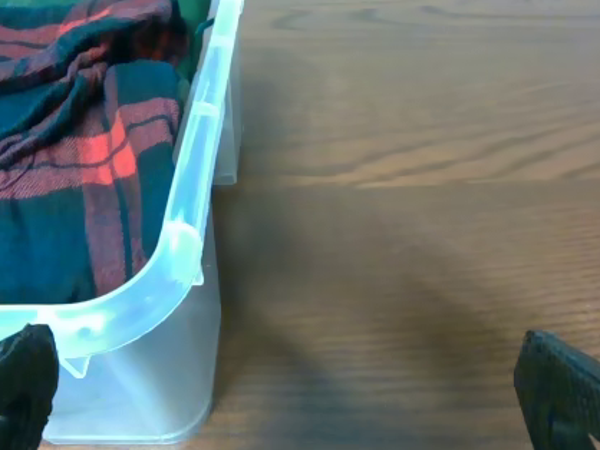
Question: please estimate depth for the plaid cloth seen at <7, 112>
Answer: The plaid cloth seen at <7, 112> sits about 18.7 cm away.

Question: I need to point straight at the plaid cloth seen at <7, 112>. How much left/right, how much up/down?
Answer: About 11.3 cm left and 2.4 cm up.

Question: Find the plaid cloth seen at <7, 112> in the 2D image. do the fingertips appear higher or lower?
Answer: The fingertips are lower in the 2D image.

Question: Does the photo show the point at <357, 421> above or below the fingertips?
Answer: In the photo, the point at <357, 421> is below the fingertips.

